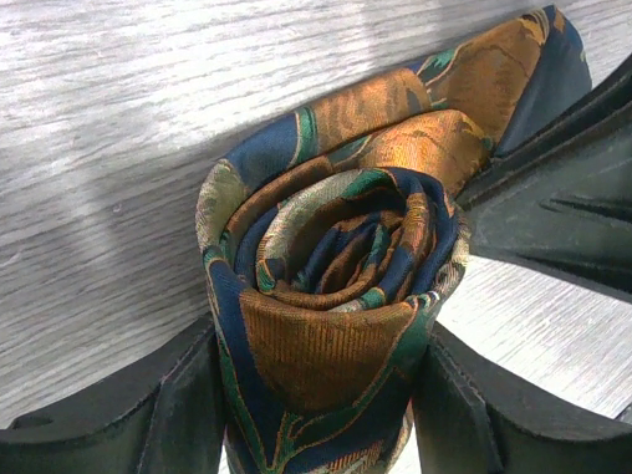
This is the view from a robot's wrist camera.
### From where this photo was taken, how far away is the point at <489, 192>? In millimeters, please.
around 178 mm

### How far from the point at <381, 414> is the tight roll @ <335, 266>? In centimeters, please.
around 3.4 cm

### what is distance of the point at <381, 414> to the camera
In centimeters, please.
around 11.2 cm

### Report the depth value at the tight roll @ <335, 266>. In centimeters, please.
around 12.4 cm

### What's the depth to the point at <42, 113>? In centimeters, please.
around 12.2 cm

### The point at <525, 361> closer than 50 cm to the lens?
yes

